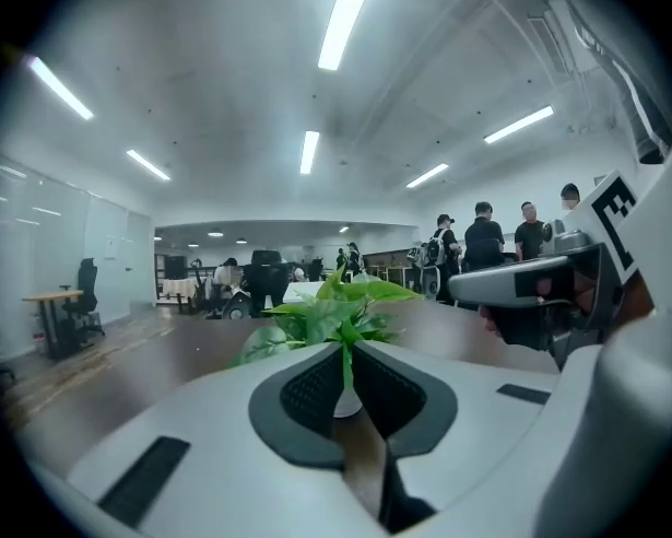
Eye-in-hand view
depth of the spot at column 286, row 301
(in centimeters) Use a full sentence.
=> The spot at column 286, row 301 lies at roughly 108.8 cm from the camera.
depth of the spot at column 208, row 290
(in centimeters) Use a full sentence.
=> The spot at column 208, row 290 lies at roughly 221.2 cm from the camera.
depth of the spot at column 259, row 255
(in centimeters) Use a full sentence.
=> The spot at column 259, row 255 lies at roughly 174.7 cm from the camera.
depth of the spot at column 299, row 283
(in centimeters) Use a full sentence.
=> The spot at column 299, row 283 lies at roughly 183.5 cm from the camera.
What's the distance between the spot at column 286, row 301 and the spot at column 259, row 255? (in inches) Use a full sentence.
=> The spot at column 286, row 301 and the spot at column 259, row 255 sit about 36.1 in from each other.
